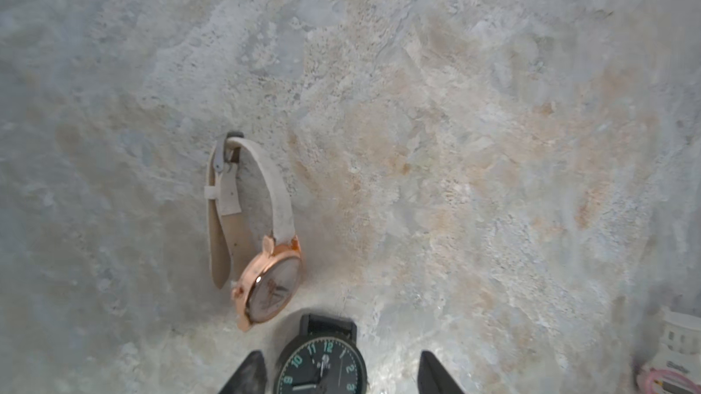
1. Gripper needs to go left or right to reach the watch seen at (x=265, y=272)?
Left.
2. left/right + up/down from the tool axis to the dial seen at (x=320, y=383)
0.9cm to the left; 3.2cm down.
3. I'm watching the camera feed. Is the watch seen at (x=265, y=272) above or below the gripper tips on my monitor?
Above.
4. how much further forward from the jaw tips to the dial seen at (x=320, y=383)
Approx. 1.4cm.
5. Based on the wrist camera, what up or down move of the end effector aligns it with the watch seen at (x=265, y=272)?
1.9cm up.
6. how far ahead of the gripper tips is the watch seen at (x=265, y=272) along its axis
Approx. 1.9cm.
